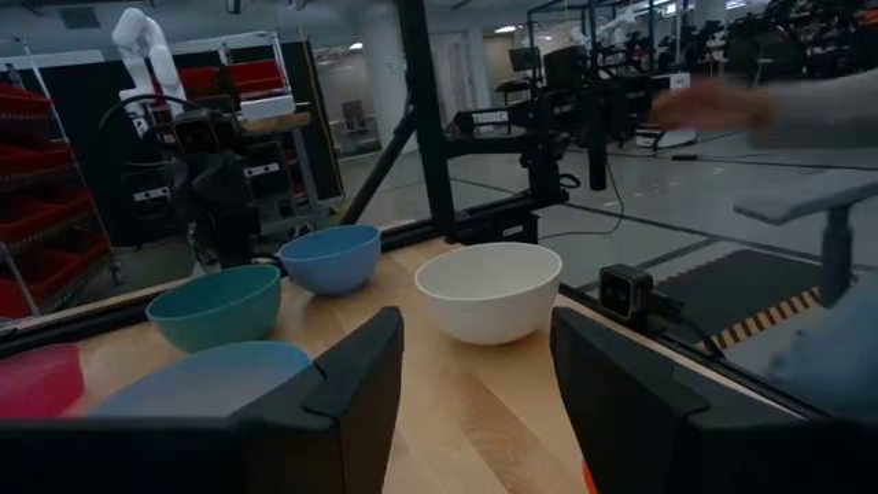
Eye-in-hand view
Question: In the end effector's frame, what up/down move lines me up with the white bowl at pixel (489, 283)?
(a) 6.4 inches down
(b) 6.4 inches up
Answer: a

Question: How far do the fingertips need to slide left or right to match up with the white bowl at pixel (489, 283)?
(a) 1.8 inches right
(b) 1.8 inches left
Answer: a

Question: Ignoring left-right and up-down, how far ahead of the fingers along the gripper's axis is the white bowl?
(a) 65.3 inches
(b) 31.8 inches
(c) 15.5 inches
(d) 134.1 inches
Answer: c

